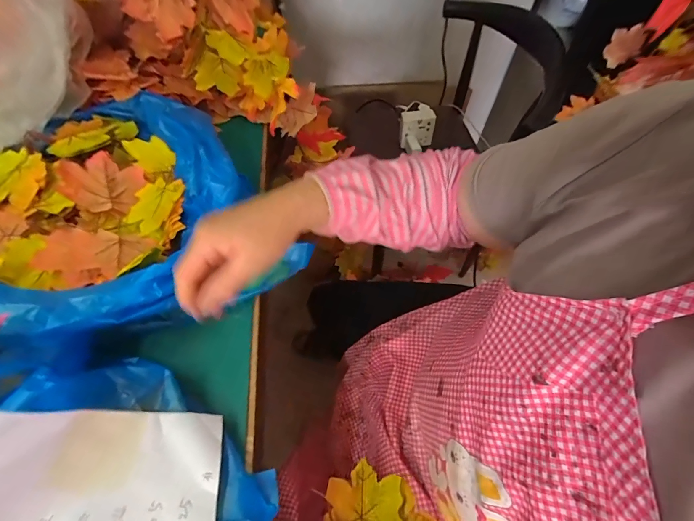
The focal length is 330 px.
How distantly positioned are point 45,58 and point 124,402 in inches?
18.05

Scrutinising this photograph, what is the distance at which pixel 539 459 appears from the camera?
21.2 cm

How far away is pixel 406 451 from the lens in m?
0.43

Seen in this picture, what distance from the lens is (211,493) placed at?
0.950ft

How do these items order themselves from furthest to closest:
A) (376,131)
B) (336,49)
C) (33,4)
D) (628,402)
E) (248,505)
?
(336,49) > (376,131) > (33,4) > (248,505) > (628,402)

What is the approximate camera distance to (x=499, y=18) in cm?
74.5

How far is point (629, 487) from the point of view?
164 mm

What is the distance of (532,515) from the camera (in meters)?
0.22

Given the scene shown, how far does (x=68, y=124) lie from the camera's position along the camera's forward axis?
47.5 centimetres

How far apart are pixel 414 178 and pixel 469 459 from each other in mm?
261

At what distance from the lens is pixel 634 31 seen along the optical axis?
66.7cm

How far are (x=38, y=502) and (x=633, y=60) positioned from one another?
3.603ft

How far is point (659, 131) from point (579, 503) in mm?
209

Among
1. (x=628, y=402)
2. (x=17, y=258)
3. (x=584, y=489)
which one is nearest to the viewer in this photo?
(x=628, y=402)

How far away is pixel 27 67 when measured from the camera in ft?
1.38

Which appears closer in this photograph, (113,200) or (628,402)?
(628,402)

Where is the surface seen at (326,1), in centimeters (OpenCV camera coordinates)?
(-6.8, -84.7, 109.2)

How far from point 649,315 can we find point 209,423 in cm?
34.6

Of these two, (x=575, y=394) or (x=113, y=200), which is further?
(x=113, y=200)

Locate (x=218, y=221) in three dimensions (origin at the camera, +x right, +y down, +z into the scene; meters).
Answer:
(-0.105, -0.032, 0.273)

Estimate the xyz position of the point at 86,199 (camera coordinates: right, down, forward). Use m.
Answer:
(-0.338, -0.079, 0.432)

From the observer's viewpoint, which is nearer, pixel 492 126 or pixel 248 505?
pixel 248 505

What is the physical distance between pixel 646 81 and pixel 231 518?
40.28 inches
